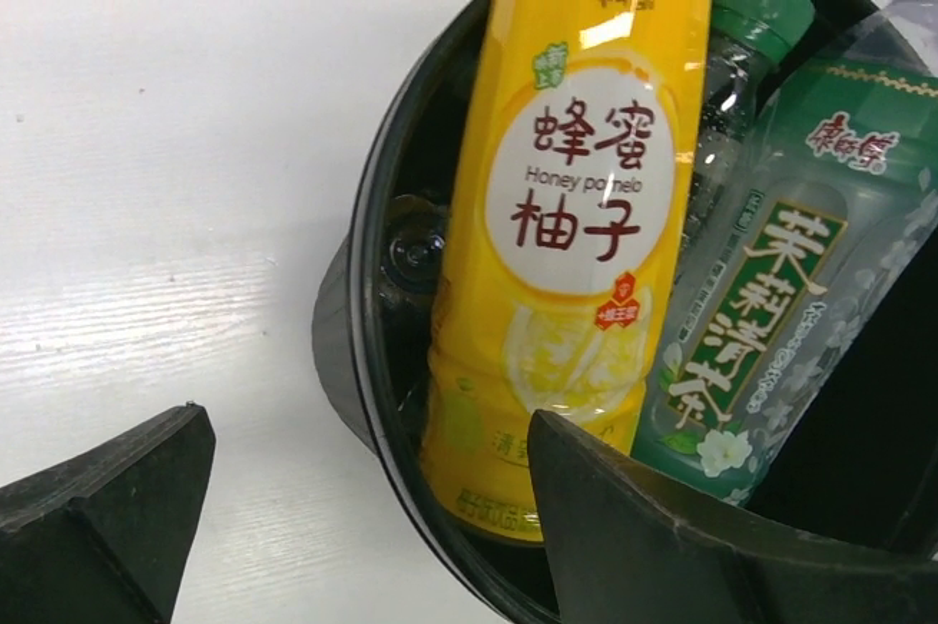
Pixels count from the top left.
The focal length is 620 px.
Question: Estimate how far the yellow bottle at (582,120) sits to the left or right of the gripper tips.
Answer: right: 5.0 cm

Question: To grab the green label at (789,246), do I steer left or right?
Answer: right

Question: Along the direction of approach, how far does the green label at (789,246) lie ahead of the tips?
Answer: 7.5 cm

